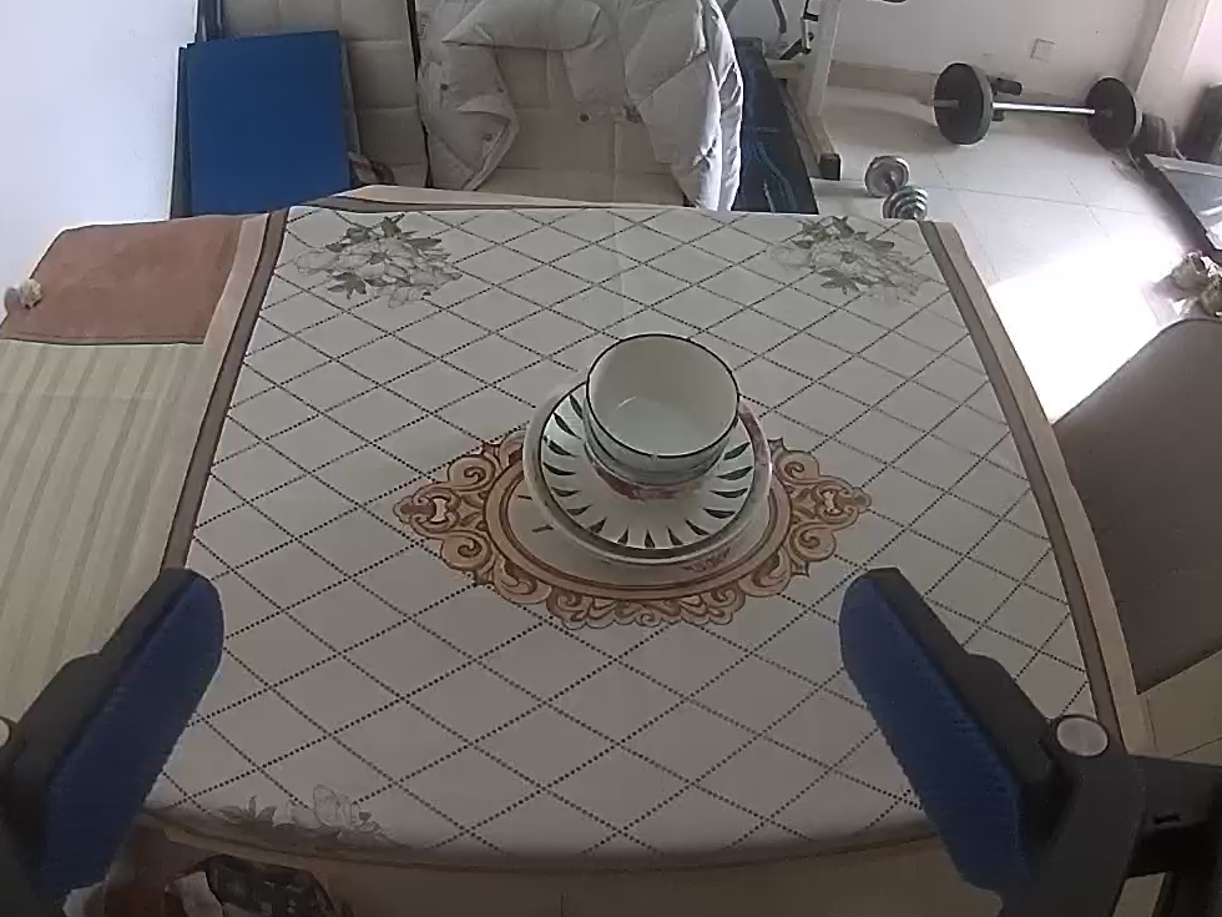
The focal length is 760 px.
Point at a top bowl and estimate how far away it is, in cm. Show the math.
Position in the image: (662, 399)
Opposite edges: (584, 410), (737, 410)
Apparent size = 737 - 584 = 153 px
True size ≈ 11.4 cm
Distance from the camera = focal length * true size / apparent size = 760 * 11.4 / 153 = 56.6 cm
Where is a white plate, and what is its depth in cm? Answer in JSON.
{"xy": [683, 524], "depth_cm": 59.2}
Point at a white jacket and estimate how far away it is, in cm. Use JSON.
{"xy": [635, 29], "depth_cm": 123.8}
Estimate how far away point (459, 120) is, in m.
1.362
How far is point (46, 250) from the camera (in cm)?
89.7
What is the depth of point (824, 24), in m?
2.091
